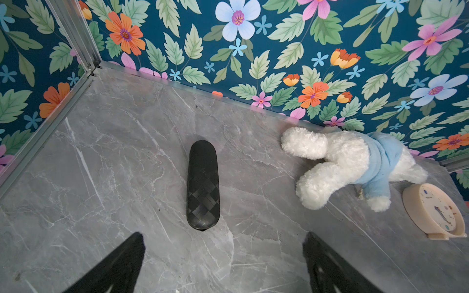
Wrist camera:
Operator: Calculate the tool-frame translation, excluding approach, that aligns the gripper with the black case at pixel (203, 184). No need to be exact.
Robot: Left by 0.04 m; down by 0.11 m
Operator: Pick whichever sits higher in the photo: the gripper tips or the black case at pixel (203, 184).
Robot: The black case at pixel (203, 184)
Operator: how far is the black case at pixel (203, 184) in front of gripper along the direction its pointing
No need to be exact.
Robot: 0.18 m
